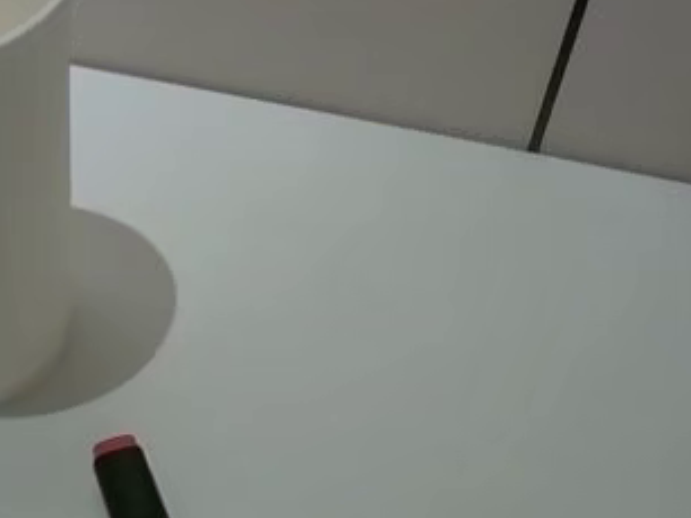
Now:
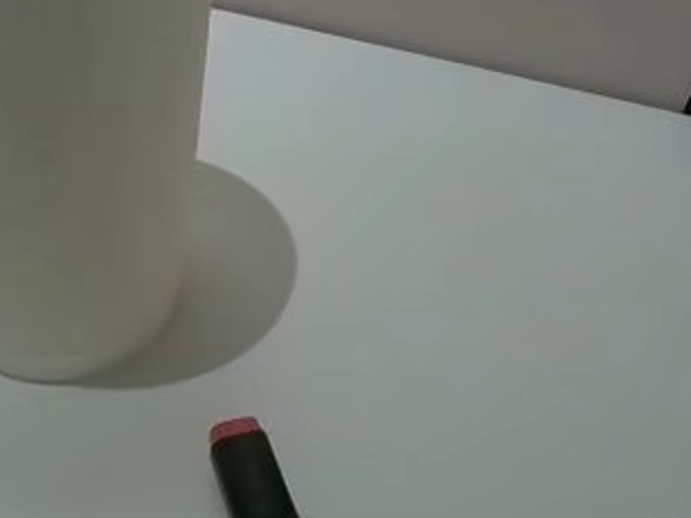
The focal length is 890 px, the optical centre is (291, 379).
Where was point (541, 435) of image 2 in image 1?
[390, 438]
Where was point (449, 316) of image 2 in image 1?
[311, 338]
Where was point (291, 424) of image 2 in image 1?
[172, 442]
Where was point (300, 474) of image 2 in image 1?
[178, 483]
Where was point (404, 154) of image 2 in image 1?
[273, 194]
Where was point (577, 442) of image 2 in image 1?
[422, 442]
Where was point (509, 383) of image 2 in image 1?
[364, 394]
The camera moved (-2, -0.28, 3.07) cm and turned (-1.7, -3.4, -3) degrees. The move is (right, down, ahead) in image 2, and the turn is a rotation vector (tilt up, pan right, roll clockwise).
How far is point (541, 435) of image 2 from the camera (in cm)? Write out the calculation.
Same point in image 1: (390, 438)
Lens distortion: small
Without the rotation = (390, 438) rotated by (1.7, 3.4, 3) degrees = (441, 418)
Parallax in x = 441 - 541 = -100 px
Pixels from centre = 441 - 291 = 150 px
Depth = (focal length * move right - pixels from centre * move ahead) / parallax = (890 * (-2) - 150 * 3.07) / (-100) = (-1780 - 460.5) / (-100) = -2240.5 / (-100) = 22.4 cm
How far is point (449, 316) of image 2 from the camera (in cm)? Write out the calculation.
Same point in image 1: (311, 338)
Lens distortion: small
Without the rotation = (311, 338) rotated by (1.7, 3.4, 3) degrees = (367, 314)
Parallax in x = 367 - 449 = -82 px
Pixels from centre = 367 - 291 = 76 px
Depth = (focal length * move right - pixels from centre * move ahead) / parallax = (890 * (-2) - 76 * 3.07) / (-82) = (-1780 - 233.32) / (-82) = -2013.32 / (-82) = 24.6 cm
